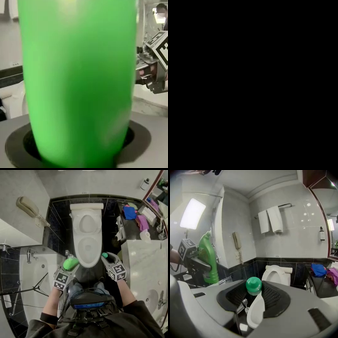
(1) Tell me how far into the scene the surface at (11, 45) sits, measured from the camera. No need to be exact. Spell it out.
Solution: twenty-two inches
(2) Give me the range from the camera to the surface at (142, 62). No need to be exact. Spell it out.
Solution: eight inches
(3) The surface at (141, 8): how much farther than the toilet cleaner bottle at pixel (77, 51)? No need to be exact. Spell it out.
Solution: sixty-seven inches
